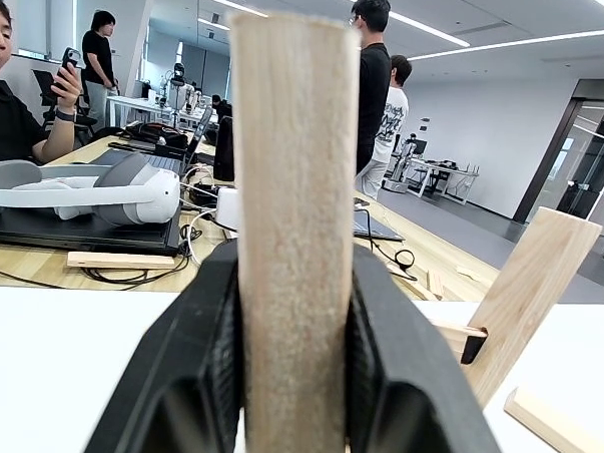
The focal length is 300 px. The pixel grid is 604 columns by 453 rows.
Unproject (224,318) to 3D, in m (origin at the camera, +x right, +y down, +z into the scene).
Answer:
(-0.015, 0.018, 0.060)

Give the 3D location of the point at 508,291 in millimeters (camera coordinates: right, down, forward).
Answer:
(149, 47, 222)

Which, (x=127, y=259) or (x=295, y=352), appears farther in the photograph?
(x=127, y=259)

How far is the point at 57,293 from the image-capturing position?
0.35 meters

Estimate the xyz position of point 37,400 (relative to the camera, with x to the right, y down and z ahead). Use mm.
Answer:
(-212, 140, 231)

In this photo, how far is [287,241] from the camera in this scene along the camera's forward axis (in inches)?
2.41

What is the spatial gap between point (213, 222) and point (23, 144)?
2.657ft

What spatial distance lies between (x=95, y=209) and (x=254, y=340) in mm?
500

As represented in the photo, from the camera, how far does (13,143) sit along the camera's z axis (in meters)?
0.94

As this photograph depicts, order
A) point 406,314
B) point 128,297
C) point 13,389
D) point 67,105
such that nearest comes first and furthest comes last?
point 406,314
point 13,389
point 128,297
point 67,105

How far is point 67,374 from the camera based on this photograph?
259 mm

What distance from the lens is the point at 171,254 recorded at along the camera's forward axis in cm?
48.6

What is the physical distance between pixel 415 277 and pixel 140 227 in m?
0.55

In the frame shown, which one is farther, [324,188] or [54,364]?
[54,364]

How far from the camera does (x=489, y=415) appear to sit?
33.4 centimetres

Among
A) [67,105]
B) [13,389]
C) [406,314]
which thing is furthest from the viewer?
[67,105]

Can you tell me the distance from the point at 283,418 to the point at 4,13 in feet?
4.14

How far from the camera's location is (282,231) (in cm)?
6.1

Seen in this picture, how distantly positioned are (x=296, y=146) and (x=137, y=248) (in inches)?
18.93

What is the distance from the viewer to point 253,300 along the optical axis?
63 millimetres

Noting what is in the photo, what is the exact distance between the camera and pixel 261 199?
0.06 metres

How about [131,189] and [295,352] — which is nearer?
[295,352]

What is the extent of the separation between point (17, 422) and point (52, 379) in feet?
0.14
